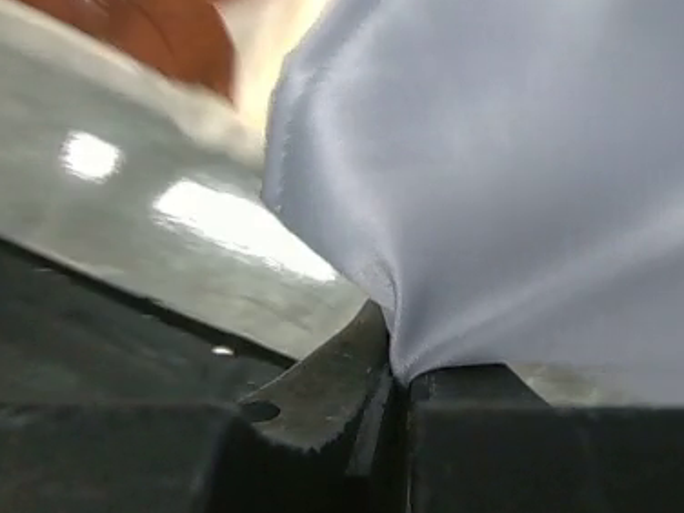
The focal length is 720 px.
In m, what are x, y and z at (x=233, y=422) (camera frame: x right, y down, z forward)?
(-0.005, 0.008, 0.038)

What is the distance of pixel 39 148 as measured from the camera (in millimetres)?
314

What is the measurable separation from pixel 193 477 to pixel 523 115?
0.661 ft

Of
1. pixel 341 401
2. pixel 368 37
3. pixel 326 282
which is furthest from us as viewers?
pixel 326 282

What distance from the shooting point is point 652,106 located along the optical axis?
0.217 metres

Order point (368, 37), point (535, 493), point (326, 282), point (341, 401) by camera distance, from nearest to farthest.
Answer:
point (535, 493) → point (341, 401) → point (368, 37) → point (326, 282)

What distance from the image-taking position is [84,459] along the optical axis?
35 mm

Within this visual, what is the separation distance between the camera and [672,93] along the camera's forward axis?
0.216m

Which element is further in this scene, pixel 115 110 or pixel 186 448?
pixel 115 110

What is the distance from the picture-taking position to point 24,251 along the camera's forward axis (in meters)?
0.320

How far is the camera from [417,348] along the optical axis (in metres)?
0.099

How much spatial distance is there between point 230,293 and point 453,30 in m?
0.150

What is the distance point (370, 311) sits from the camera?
117 millimetres

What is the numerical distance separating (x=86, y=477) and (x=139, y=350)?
0.293 m

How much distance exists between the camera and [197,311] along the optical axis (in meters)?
0.313

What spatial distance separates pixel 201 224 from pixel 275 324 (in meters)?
0.052

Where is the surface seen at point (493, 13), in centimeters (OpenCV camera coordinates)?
(4.7, -7.6, 21.3)

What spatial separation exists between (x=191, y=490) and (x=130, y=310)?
0.294 metres

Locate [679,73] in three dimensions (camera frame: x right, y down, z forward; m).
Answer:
(0.108, -0.059, 0.214)

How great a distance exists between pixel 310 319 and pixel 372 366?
21.3cm

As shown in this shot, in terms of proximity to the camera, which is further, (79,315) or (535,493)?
(79,315)

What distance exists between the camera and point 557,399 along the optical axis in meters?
0.293

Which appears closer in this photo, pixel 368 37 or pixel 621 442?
pixel 621 442
